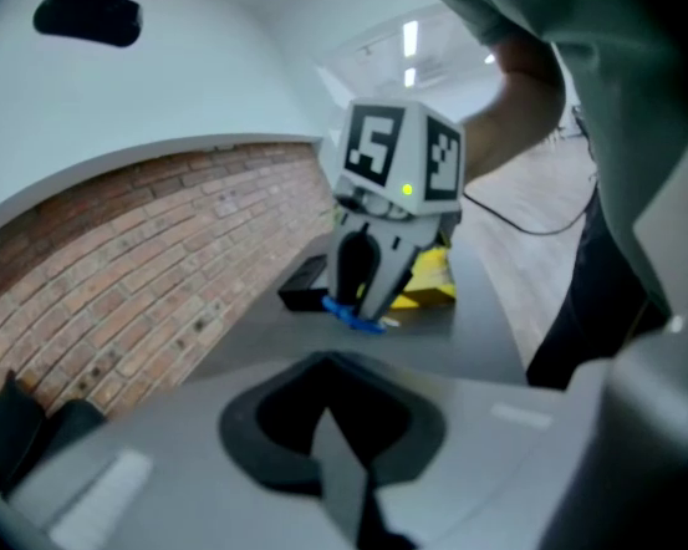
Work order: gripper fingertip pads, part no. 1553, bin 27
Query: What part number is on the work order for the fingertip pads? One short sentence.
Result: The part number is 1553.
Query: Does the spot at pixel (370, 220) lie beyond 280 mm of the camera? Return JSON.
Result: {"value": false}
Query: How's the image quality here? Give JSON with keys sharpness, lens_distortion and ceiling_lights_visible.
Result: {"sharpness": "soft", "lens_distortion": "strong wide-angle", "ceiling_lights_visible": true}
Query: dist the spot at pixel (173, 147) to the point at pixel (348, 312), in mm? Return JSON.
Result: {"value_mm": 753}
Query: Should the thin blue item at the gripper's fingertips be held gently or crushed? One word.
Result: Gently
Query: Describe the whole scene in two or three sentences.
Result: A gripper with black-and-white square markers is held over a dark grey table, with something blue at its fingertips and a yellow object and a black tray-like object behind it. A person in a greenish top stands on the right. On the left is a wall with brick below and plain white above.
